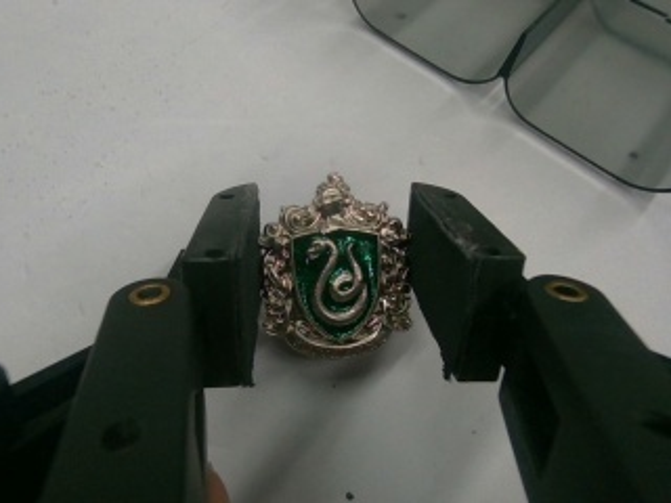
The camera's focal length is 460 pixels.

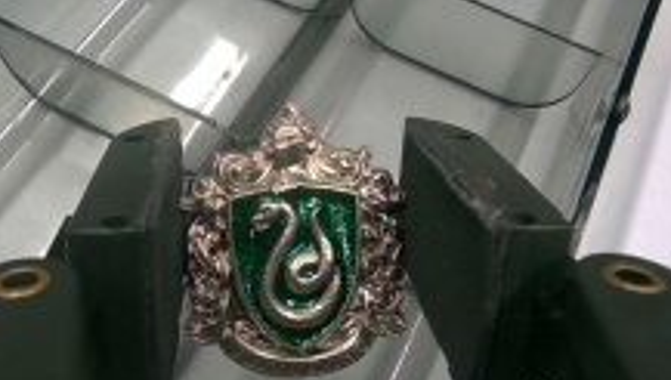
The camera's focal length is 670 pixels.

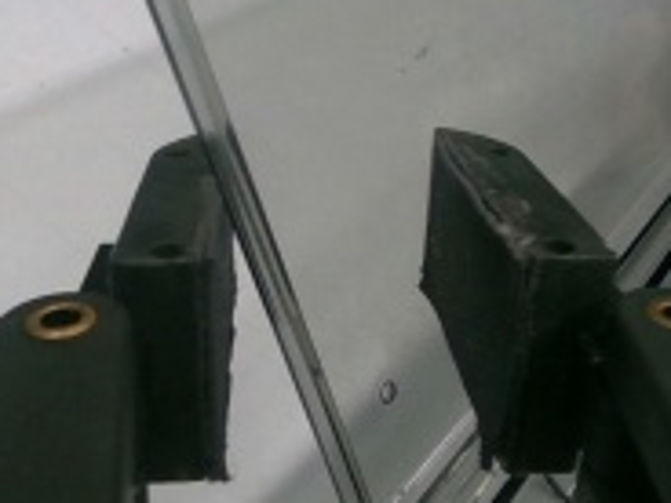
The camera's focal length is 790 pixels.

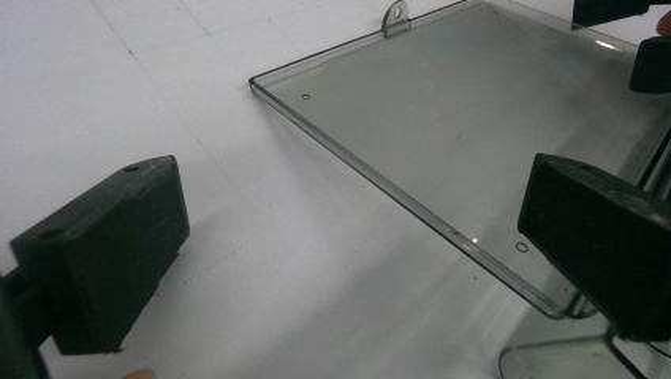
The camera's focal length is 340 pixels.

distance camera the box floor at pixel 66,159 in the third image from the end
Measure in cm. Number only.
14.6
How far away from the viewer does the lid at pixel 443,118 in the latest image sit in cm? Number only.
15.8
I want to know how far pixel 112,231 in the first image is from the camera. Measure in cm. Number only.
11.5
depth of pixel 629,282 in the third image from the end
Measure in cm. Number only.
7.4
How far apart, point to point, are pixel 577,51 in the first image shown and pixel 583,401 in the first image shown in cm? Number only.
15.1
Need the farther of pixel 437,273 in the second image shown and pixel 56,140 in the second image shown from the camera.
pixel 56,140 in the second image shown
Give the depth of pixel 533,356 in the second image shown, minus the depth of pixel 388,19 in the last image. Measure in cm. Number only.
-10.3
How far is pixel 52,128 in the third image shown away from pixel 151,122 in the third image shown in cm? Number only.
2.6
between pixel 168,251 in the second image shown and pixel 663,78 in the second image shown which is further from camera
pixel 663,78 in the second image shown
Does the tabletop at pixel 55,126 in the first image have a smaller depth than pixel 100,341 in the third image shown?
no
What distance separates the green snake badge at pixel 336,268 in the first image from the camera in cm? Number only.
9.1
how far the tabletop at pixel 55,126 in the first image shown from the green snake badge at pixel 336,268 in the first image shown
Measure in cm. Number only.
9.8
